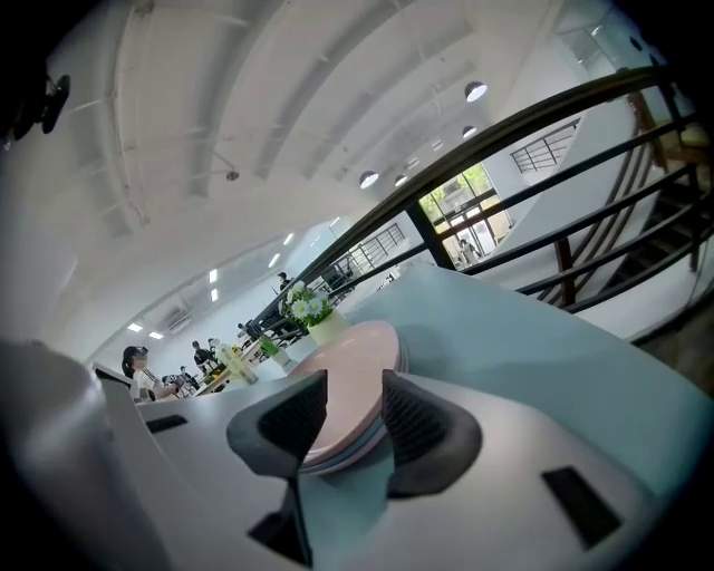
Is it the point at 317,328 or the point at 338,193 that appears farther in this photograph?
the point at 338,193

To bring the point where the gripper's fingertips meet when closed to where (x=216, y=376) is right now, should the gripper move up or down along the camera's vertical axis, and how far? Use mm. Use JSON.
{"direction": "down", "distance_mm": 950}

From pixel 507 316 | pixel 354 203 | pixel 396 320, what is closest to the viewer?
pixel 507 316

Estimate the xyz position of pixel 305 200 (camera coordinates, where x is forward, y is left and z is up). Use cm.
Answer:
(402.9, 134.1, 235.0)

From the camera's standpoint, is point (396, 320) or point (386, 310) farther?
point (386, 310)

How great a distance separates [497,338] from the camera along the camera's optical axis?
15.4 cm

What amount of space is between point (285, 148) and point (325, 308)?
13.821ft

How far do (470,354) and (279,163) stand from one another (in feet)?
15.30

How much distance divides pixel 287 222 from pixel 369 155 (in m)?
3.23

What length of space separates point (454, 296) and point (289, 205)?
4354 millimetres

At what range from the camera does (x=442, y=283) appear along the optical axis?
351 millimetres

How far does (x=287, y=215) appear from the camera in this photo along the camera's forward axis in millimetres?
3578

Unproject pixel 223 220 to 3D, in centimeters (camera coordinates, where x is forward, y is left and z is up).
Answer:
(255.2, 248.3, 130.0)

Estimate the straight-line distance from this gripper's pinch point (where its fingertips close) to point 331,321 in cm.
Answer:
30.0

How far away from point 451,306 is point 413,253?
1.460 ft

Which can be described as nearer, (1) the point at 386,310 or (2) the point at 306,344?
(1) the point at 386,310

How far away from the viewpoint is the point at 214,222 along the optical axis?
241.9 cm

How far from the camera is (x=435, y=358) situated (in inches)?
7.56

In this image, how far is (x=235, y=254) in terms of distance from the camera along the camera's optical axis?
2.63 metres

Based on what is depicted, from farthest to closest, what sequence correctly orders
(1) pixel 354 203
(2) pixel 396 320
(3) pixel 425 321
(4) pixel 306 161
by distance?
(1) pixel 354 203, (4) pixel 306 161, (2) pixel 396 320, (3) pixel 425 321

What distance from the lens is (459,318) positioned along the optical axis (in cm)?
22.8

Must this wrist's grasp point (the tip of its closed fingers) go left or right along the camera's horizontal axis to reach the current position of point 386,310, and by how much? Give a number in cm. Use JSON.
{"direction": "right", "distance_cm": 8.3}

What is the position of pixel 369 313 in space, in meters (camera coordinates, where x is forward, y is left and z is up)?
(0.461, -0.038, -0.068)

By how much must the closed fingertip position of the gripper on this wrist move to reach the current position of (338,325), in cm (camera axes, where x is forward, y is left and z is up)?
(29.9, 3.6, -3.4)

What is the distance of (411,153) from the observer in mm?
4510

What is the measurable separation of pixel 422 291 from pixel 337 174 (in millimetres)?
5530

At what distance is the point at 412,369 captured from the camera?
19.8cm
